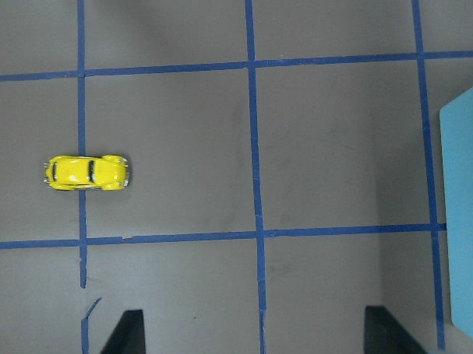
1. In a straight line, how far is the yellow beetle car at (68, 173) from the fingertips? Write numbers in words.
Forty centimetres
